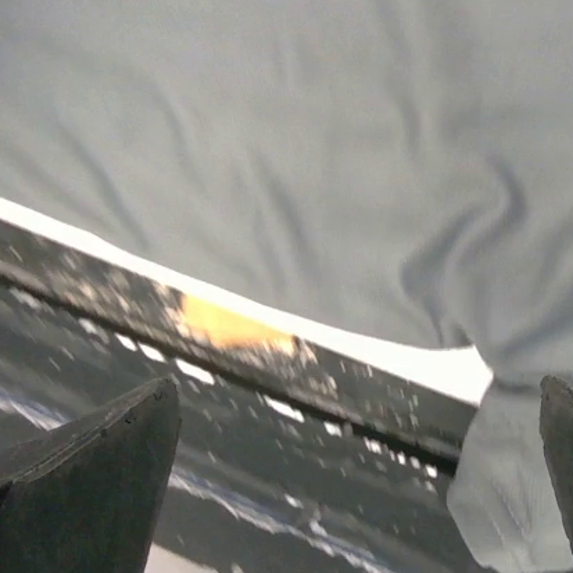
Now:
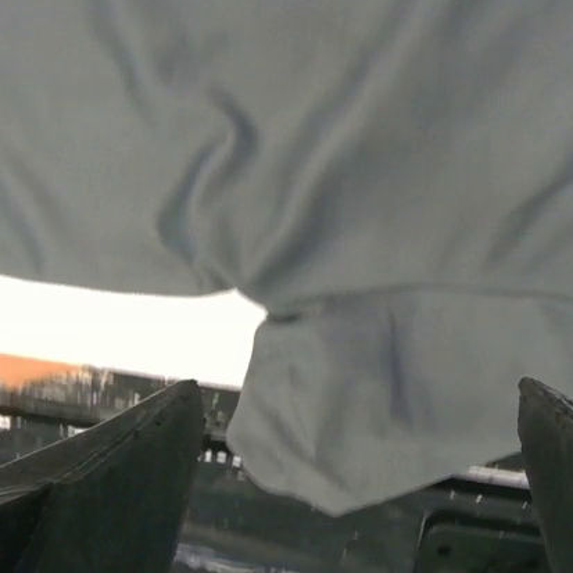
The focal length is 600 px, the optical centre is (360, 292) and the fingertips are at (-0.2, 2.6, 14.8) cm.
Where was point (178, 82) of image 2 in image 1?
[460, 143]
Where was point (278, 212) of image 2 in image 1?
[541, 285]
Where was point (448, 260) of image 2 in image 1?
out of view
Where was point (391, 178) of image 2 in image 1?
out of view
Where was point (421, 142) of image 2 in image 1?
out of view
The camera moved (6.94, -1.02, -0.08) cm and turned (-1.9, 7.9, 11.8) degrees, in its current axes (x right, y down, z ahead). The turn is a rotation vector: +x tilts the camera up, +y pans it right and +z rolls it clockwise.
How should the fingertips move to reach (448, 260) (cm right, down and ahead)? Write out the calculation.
Match in image 1: out of view, so can't triangulate
Estimated depth ≈ 23.0 cm
Right of the camera = (x - centre x) × depth / focal length = (448 - 360) × 23.0 / 600 = 3.4 cm
Down from the camera = (y - centre y) × depth / focal length = (260 - 292) × 23.0 / 600 = -1.2 cm
Offset = (right, down, depth) - fingertips = (3.4, -1.2, 23.0) - (-0.2, 2.6, 14.8) = (3.6, -3.8, 8.2) cm
Between the fingers? no
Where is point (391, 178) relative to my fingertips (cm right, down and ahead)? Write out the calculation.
Match in image 1: out of view, so can't triangulate
Estimated depth ≈ 22.0 cm
Right of the camera = (x - centre x) × depth / focal length = (391 - 360) × 22.0 / 600 = 1.1 cm
Down from the camera = (y - centre y) × depth / focal length = (178 - 292) × 22.0 / 600 = -4.2 cm
Offset = (right, down, depth) - fingertips = (1.1, -4.2, 22.0) - (-0.2, 2.6, 14.8) = (1.3, -6.8, 7.2) cm
Between the fingers? no
